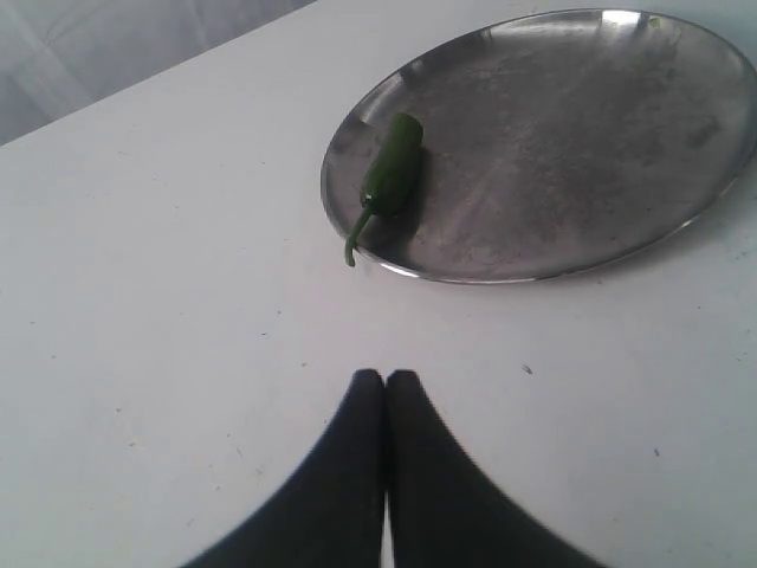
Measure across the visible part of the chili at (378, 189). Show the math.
Physical span ≈ 2.6 cm
Endpoints: (363, 182), (403, 202)
Apparent span = sqrt((403 - 363)^2 + (202 - 182)^2) = 45 px
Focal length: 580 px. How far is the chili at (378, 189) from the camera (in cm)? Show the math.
Depth = focal length * physical span / apparent span = 580 * 2.6 / 45 = 33.5 cm
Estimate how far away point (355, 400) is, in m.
0.10
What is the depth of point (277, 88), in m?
0.52
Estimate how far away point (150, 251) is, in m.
0.39
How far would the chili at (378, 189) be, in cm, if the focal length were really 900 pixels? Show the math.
Depth = focal length * physical span / apparent span = 900 * 2.6 / 45 = 52.0 cm
